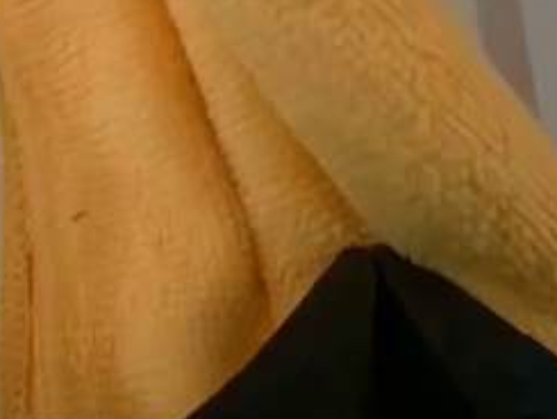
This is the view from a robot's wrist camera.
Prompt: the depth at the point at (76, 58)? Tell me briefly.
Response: Along the camera's viewing axis, the point at (76, 58) is 14.7 centimeters out.

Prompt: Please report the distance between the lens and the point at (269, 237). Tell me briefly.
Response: The point at (269, 237) lies at roughly 12.9 centimeters from the camera.

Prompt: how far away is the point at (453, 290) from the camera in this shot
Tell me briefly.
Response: The point at (453, 290) is at a depth of 8.9 centimeters.

